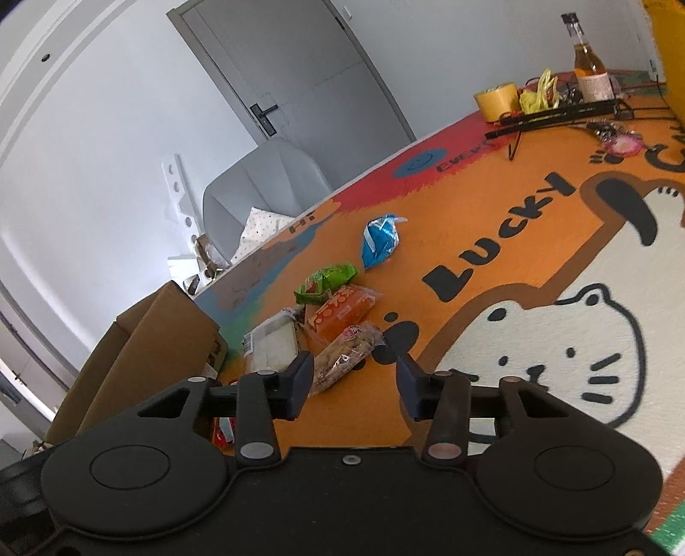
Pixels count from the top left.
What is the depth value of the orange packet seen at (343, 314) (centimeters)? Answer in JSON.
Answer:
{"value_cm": 22.5}
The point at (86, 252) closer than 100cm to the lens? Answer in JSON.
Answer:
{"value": false}
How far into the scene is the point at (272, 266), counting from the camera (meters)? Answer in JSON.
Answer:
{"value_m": 0.436}
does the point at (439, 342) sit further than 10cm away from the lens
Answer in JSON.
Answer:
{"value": true}
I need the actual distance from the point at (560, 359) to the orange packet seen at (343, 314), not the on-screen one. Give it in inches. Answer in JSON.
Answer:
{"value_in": 5.7}
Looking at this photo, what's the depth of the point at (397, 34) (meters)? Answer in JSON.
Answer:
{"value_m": 1.116}
